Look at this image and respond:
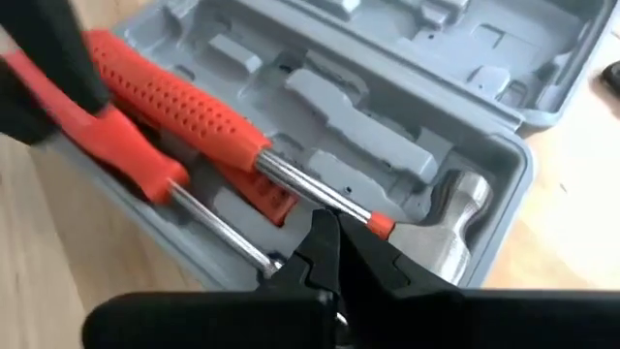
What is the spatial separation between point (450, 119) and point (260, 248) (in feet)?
0.303

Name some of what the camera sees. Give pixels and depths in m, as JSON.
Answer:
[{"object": "red-handled hammer", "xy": [184, 102], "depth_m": 0.124}, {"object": "red collar", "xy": [381, 225], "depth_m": 0.107}, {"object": "red-handled screwdriver", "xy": [131, 154], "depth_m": 0.114}]

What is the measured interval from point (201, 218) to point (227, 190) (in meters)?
0.015

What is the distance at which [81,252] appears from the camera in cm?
13.6

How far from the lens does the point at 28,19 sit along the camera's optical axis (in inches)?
2.50

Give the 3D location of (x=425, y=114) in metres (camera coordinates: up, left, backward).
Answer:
(0.025, -0.050, -0.134)

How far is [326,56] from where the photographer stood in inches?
5.80

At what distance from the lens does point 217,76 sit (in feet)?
0.516

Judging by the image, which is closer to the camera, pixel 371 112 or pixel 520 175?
pixel 520 175

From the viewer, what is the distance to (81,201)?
0.146 metres

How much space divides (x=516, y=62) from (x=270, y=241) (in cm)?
15.3

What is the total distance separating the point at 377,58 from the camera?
0.142m

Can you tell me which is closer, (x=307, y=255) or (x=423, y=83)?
(x=307, y=255)

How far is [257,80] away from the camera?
0.155 metres

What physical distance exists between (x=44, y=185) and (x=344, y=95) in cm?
15.0

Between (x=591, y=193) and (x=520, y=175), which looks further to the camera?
(x=591, y=193)

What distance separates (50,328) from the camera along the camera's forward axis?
123 mm

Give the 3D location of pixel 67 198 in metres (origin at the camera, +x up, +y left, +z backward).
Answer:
(-0.011, 0.115, -0.147)
